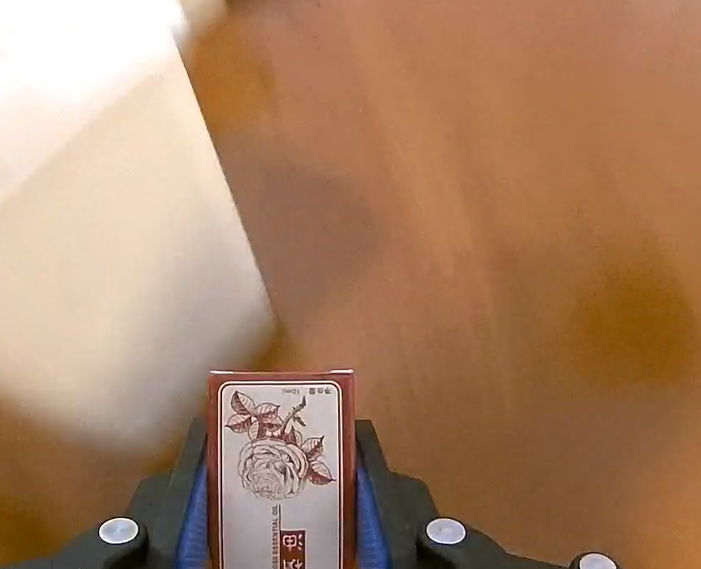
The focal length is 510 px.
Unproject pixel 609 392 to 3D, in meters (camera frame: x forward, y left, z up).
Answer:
(0.337, -0.193, -0.077)

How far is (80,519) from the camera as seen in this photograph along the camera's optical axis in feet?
0.960

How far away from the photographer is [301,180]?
46.4 cm

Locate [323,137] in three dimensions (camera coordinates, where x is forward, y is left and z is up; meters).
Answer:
(0.492, 0.024, 0.146)

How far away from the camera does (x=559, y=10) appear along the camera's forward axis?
2.010 ft

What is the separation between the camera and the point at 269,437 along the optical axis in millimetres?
97

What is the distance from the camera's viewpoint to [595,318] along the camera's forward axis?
36.8 cm

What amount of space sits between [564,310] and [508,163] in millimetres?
158

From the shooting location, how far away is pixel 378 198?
446 millimetres

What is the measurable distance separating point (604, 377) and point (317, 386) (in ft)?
1.034

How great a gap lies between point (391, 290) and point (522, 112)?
0.853 ft

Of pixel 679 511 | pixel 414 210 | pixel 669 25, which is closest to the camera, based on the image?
pixel 679 511

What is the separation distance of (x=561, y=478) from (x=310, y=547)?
278mm

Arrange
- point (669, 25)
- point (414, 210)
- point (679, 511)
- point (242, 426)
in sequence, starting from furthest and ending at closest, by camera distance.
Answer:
point (669, 25) → point (414, 210) → point (679, 511) → point (242, 426)

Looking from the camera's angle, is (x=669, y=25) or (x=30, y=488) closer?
(x=30, y=488)

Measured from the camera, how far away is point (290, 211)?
0.445 m

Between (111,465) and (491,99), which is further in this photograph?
(491,99)

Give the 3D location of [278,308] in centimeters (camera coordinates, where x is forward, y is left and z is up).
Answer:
(39.1, 5.5, -1.9)

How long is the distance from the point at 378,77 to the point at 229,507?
52.9 centimetres

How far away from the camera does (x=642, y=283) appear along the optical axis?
0.378 meters

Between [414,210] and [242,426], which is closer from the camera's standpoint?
[242,426]

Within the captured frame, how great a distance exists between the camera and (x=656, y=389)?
0.333 metres

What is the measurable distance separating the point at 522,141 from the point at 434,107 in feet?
0.324
